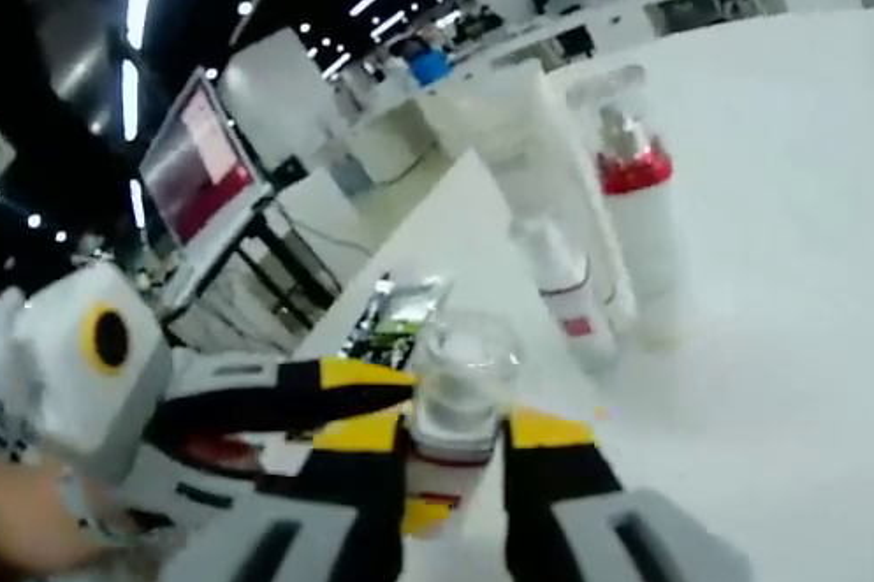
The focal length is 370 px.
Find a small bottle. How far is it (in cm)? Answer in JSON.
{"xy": [561, 264], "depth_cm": 17.7}
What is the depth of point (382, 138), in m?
3.597
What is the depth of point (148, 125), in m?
2.775
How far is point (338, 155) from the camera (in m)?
4.209
